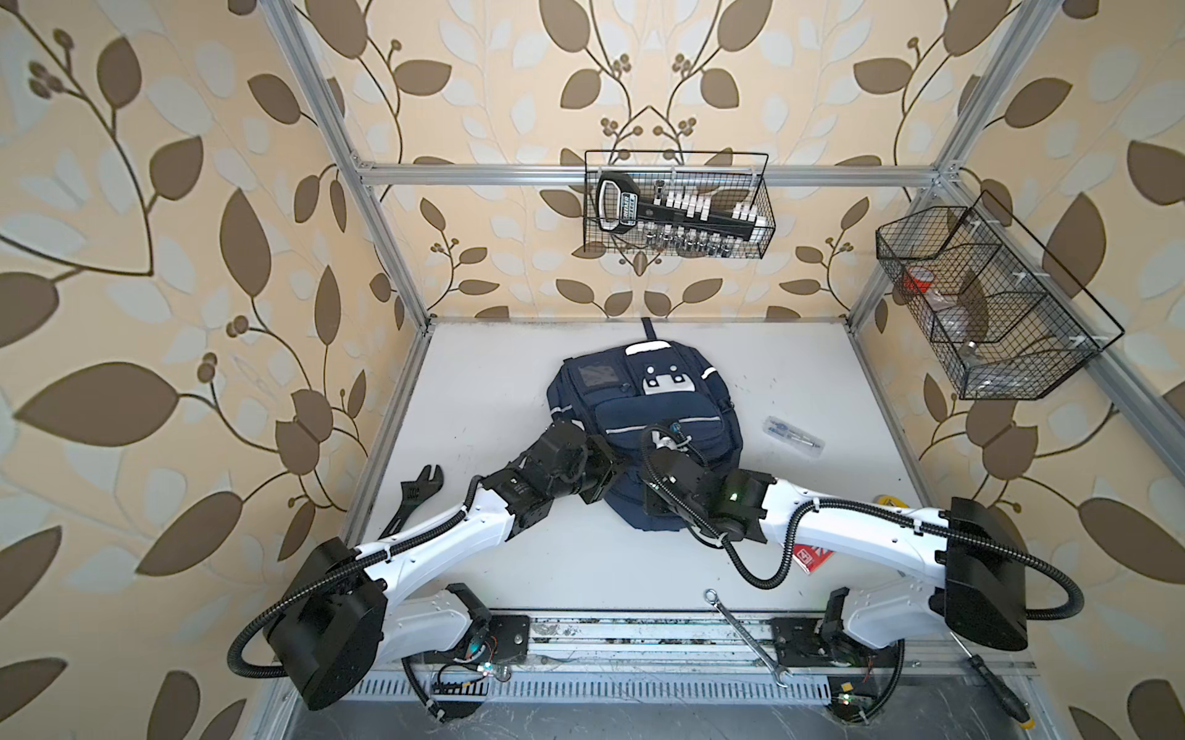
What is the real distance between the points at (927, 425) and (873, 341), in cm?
29.7
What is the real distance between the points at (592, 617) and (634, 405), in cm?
39.4
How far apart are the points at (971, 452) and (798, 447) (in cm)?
30.7
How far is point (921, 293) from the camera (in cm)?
83.6
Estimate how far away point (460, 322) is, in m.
1.238
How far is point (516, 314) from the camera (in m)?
1.254
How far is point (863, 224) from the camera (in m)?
1.030
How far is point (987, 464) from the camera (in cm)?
84.3
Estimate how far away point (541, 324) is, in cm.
122.8
